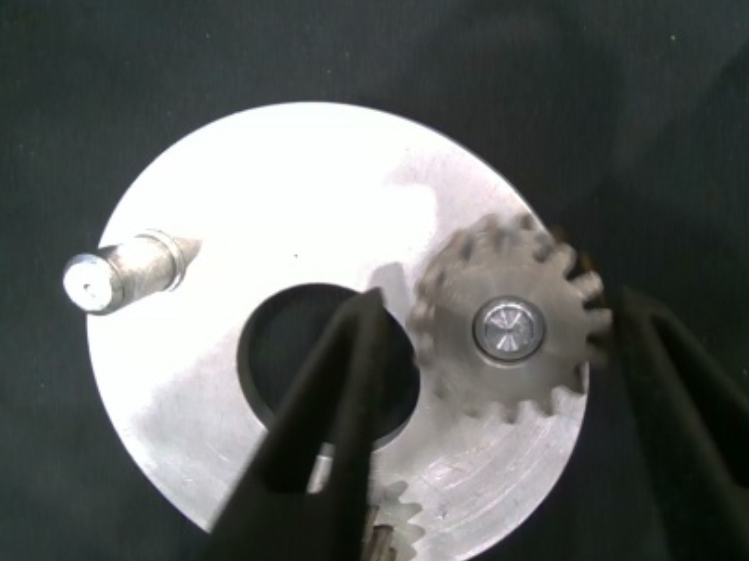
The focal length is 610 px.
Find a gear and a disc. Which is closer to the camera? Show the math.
Gear: at (506, 324), depth ≈ 11.4 cm
Disc: at (320, 194), depth ≈ 14.5 cm
Comparison: 11.4 < 14.5
Closer to the camera: gear
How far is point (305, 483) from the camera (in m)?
0.084
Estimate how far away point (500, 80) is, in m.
0.139
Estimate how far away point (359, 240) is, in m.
0.148
